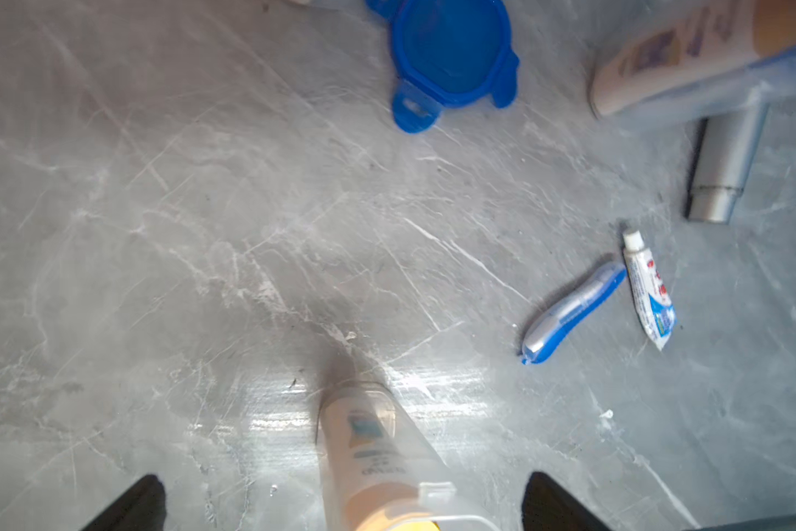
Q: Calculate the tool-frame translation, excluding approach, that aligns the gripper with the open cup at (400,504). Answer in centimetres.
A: Go 2.4 cm to the right and 6.4 cm down.
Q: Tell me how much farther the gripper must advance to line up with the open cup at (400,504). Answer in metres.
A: Close to 0.041 m.
